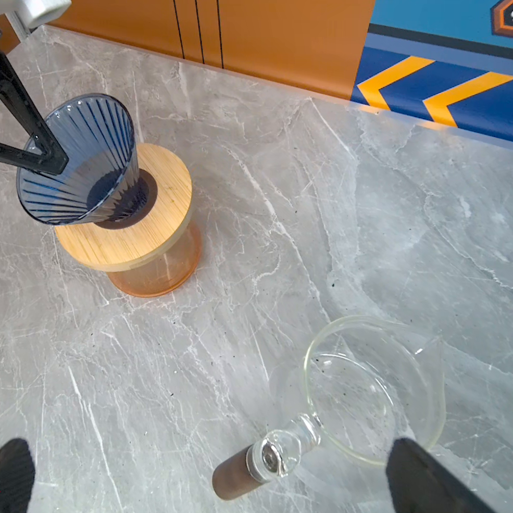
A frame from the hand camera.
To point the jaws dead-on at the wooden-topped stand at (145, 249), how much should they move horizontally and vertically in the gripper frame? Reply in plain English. It's 5.1 centimetres to the left and 3.2 centimetres down.
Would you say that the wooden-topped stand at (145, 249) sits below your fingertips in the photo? No.
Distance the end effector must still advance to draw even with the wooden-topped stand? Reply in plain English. 18.6 centimetres forward.
